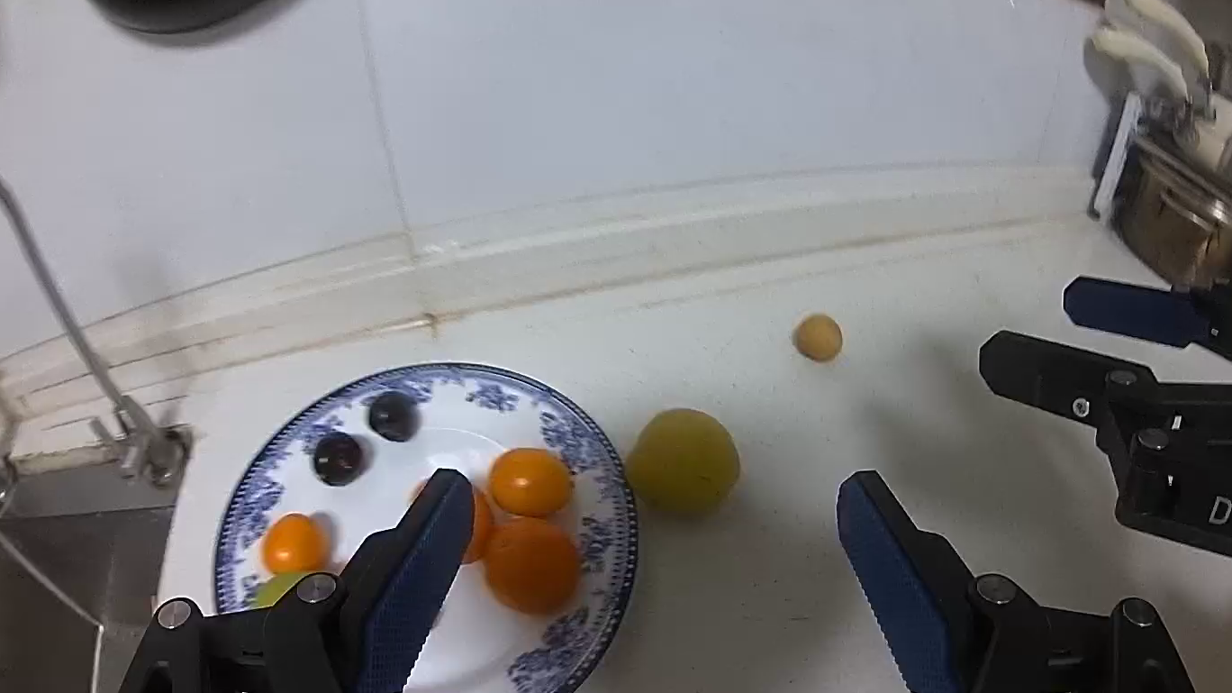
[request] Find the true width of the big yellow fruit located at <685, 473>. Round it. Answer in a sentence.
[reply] The breadth of the big yellow fruit located at <685, 473> is about 5 cm.
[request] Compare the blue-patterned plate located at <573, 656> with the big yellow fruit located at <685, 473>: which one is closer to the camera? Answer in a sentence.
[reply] Checking the blue-patterned plate located at <573, 656> against the big yellow fruit located at <685, 473>, the one with less depth is the blue-patterned plate.
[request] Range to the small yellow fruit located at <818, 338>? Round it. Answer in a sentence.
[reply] In camera coordinates, the small yellow fruit located at <818, 338> has a depth of 32 cm.
